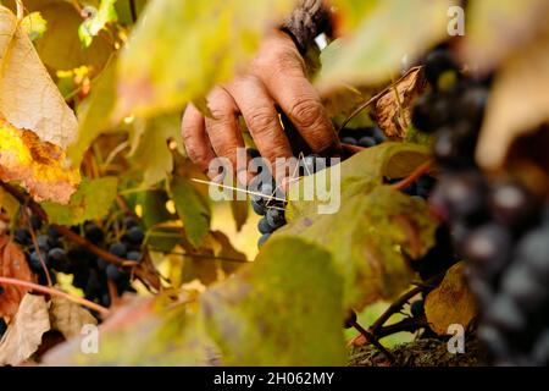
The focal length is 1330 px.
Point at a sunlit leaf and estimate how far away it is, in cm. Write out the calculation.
Pixel: (84, 202)
Edges: (50, 220), (117, 183)
Apparent size = sqrt((117 - 50)**2 + (220 - 183)**2) = 77 px
Actual size ~ 5.2 cm
Distance from the camera = focal length * actual size / apparent size = 1330 * 5.2 / 77 = 89.8 cm
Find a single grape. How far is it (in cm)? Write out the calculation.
Pixel: (488, 248)
Edges: (483, 274), (493, 224)
Apparent size = sqrt((493 - 483)**2 + (274 - 224)**2) = 51 px
Actual size ~ 1.7 cm
Distance from the camera = focal length * actual size / apparent size = 1330 * 1.7 / 51 = 44.3 cm
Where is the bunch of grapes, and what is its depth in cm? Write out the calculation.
Pixel: (82, 258)
Edges: (15, 240), (142, 259)
Apparent size = sqrt((142 - 15)**2 + (259 - 240)**2) = 128 px
Actual size ~ 9.5 cm
Distance from the camera = focal length * actual size / apparent size = 1330 * 9.5 / 128 = 98.7 cm
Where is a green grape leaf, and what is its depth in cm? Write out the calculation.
Pixel: (232, 319)
Edges: (44, 358), (339, 297)
Apparent size = sqrt((339 - 44)**2 + (358 - 297)**2) = 301 px
Actual size ~ 11.9 cm
Distance from the camera = focal length * actual size / apparent size = 1330 * 11.9 / 301 = 52.6 cm
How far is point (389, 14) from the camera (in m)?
0.422
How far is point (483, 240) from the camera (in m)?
0.448
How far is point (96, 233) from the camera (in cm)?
99.9
